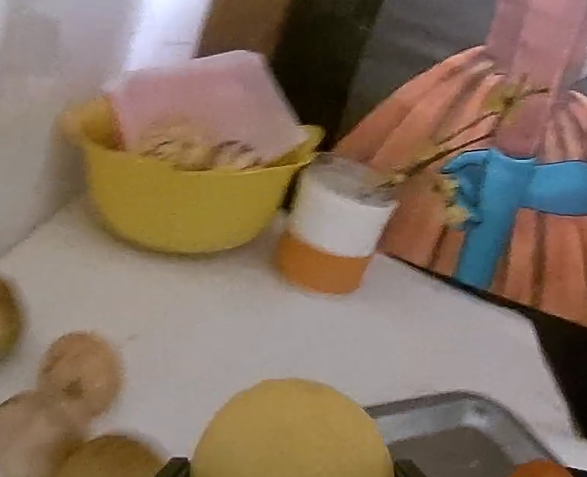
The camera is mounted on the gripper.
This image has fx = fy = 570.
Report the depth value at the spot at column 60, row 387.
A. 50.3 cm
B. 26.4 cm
B. 26.4 cm
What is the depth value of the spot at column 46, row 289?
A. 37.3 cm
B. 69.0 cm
A. 37.3 cm
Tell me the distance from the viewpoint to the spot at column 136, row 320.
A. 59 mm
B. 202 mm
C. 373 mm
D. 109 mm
C. 373 mm
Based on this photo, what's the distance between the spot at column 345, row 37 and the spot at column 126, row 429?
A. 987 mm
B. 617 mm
B. 617 mm
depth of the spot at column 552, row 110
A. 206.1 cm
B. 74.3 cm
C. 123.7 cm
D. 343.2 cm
B. 74.3 cm
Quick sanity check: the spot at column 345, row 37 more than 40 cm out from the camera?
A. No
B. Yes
B. Yes
